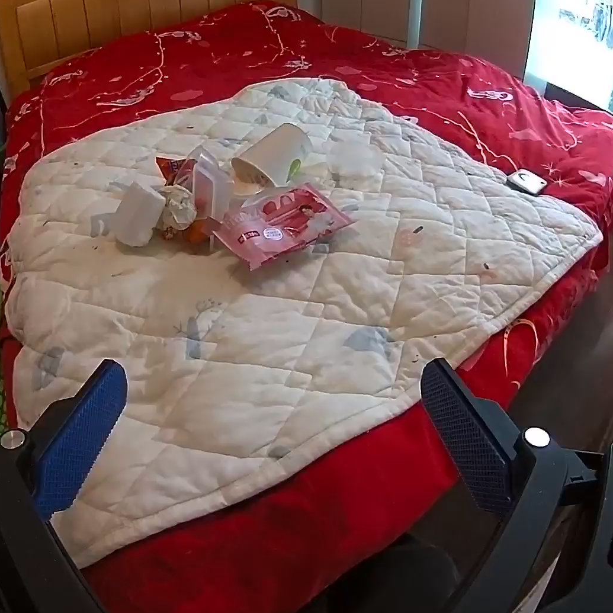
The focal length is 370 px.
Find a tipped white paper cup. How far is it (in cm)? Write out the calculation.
Position in the image: (272, 153)
Endpoints: (242, 182), (308, 137)
Size in the image = √((308 − 242)² + (182 − 137)²) = 80 px
Physical size ≈ 9.9 cm
Distance = focal length × physical size / size in the image = 370 × 9.9 / 80 = 45.8 cm
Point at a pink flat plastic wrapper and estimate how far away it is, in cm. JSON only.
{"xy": [281, 227], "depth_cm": 35.1}
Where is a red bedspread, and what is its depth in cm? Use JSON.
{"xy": [390, 58], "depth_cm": 124.0}
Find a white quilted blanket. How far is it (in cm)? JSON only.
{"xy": [272, 331], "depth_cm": 28.3}
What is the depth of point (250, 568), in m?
0.148
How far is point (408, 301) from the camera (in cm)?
30.2
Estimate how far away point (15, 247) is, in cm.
41.6
